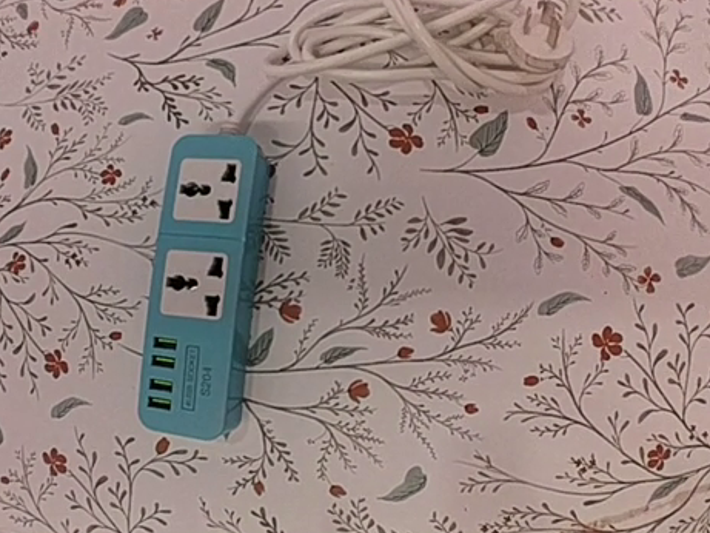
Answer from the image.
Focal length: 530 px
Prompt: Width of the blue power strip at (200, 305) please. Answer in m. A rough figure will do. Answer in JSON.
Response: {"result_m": 0.05}

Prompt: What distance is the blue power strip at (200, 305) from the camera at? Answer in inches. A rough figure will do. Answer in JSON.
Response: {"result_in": 10}

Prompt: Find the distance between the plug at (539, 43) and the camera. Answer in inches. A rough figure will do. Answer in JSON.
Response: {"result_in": 9}

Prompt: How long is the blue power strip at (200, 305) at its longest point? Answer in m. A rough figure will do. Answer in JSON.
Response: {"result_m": 0.16}

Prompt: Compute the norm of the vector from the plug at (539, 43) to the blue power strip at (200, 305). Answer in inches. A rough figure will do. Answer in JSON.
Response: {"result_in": 9}

